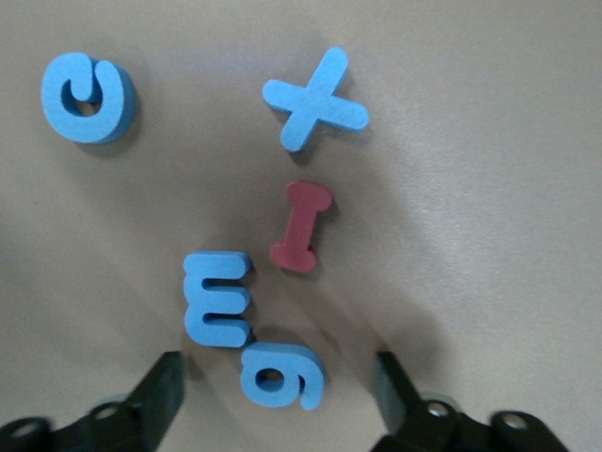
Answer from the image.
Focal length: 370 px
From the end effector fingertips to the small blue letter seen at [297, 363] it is 1 inch.
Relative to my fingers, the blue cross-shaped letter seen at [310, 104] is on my right.
